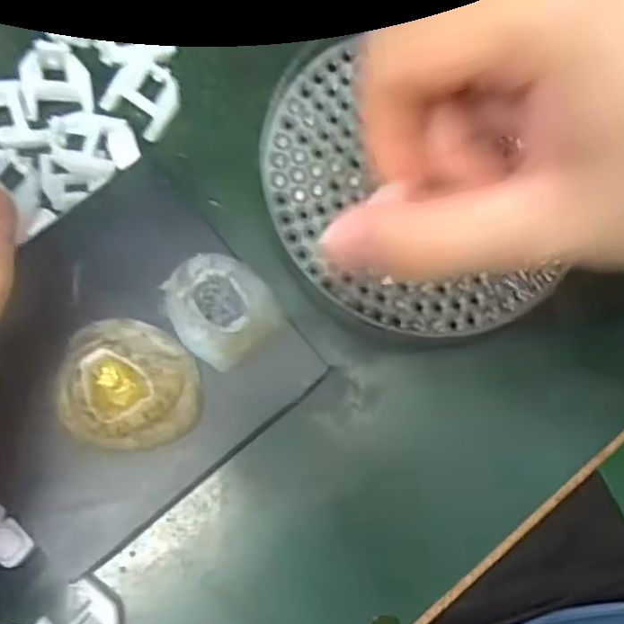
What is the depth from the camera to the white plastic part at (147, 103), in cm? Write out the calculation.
Opposite edges: (113, 75), (175, 115)
Physical span across the view ≈ 2.5 cm
Apparent span = sqrt((175 - 113)^2 + (115 - 75)^2) = 74 px
Focal length ≈ 700 px
Depth = focal length * physical span / apparent span = 700 * 2.5 / 74 = 23.6 cm
